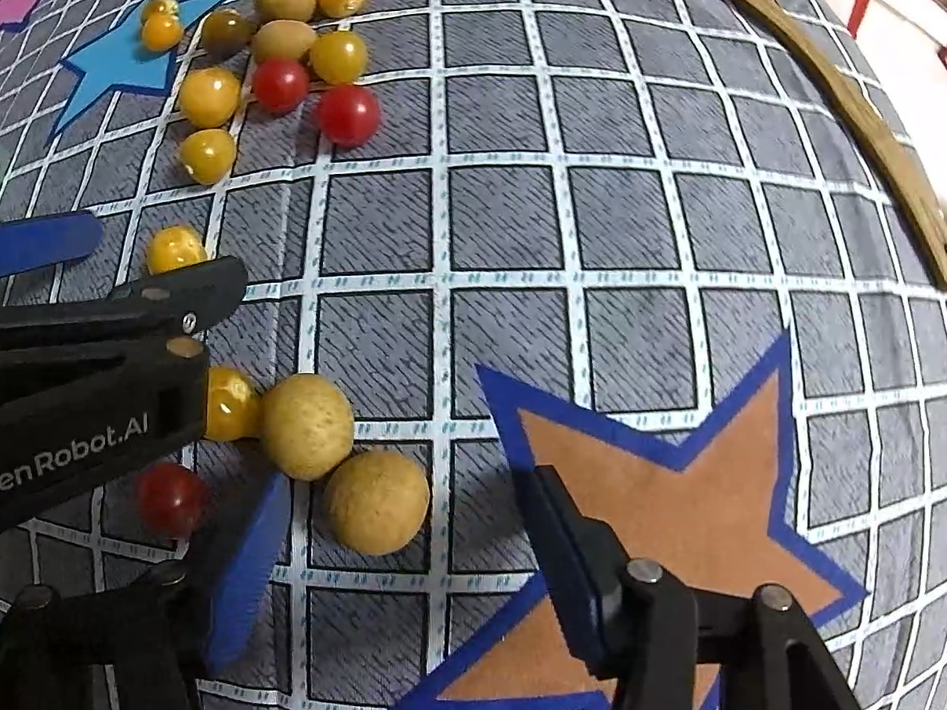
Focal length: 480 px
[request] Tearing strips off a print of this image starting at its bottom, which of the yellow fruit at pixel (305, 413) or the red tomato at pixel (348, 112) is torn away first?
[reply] the yellow fruit
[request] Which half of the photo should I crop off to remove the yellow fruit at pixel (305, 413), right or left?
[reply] left
